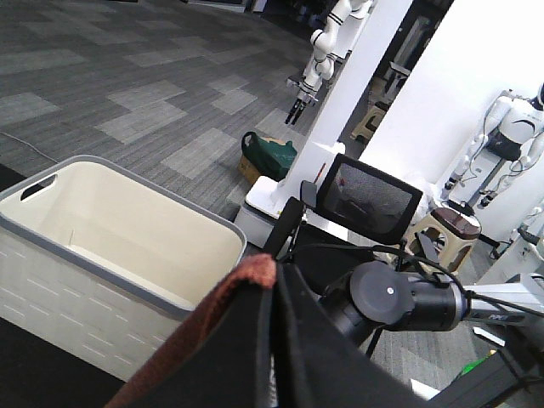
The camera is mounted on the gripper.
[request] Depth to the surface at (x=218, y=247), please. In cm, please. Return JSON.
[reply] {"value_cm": 82.6}
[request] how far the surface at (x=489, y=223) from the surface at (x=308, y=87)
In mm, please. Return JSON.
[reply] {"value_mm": 2372}
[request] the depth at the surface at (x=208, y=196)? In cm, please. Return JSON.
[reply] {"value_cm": 256.9}
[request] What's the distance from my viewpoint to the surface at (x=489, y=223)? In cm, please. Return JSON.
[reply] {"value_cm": 358.0}
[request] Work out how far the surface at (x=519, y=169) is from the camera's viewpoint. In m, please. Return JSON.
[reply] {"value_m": 2.917}
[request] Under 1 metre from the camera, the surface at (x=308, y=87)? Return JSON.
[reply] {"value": false}
